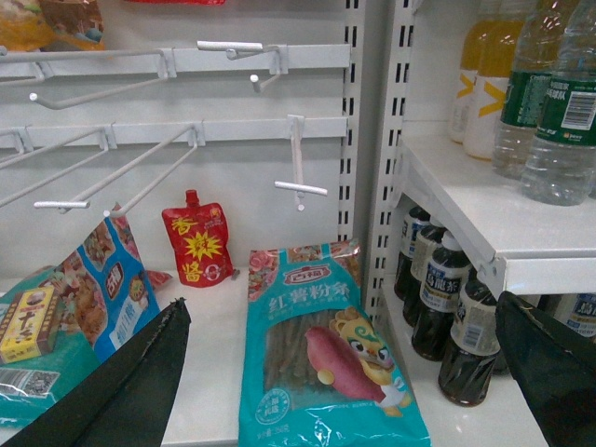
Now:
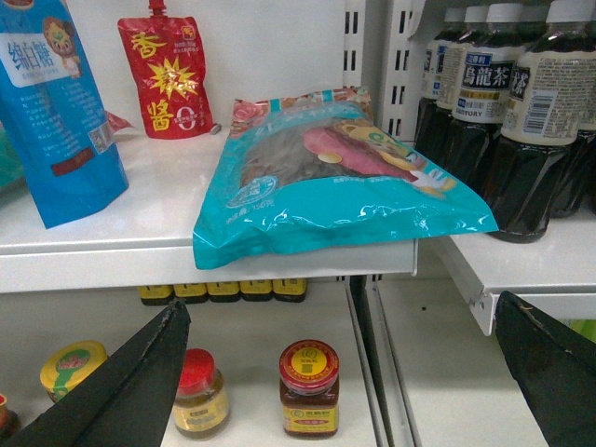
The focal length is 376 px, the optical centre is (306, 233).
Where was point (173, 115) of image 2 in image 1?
[203, 272]
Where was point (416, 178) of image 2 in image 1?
[384, 395]
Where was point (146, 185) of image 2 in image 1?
[192, 367]
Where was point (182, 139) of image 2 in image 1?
[209, 287]
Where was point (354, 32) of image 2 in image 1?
[346, 197]
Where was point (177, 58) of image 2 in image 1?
[206, 231]
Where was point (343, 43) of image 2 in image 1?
[337, 206]
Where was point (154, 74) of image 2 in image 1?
[188, 244]
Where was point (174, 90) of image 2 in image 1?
[204, 254]
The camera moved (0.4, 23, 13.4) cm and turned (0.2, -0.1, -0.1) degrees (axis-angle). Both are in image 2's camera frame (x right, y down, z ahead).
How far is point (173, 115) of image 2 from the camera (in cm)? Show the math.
Same point in image 1: (203, 272)
Lens distortion: small
With the camera's turn undone = (203, 272) rotated by (-0.2, 0.1, 0.1) degrees = (204, 273)
Shift in y = 273 - 115 = 158 px
Pixels from centre = 273 - 233 = 40 px
Depth = (focal length * move down - pixels from centre * move ahead) / shift = (376 * 23 - 40 * 13.4) / 158 = (8648 - 536) / 158 = 8112 / 158 = 51.3 cm
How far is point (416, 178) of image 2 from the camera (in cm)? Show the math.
Same point in image 1: (384, 395)
Lens distortion: small
With the camera's turn undone = (384, 395) rotated by (-0.2, 0.1, 0.1) degrees = (385, 397)
Shift in y = 397 - 178 = 219 px
Pixels from centre = 397 - 233 = 164 px
Depth = (focal length * move down - pixels from centre * move ahead) / shift = (376 * 23 - 164 * 13.4) / 219 = (8648 - 2197.6) / 219 = 6450.4 / 219 = 29.5 cm
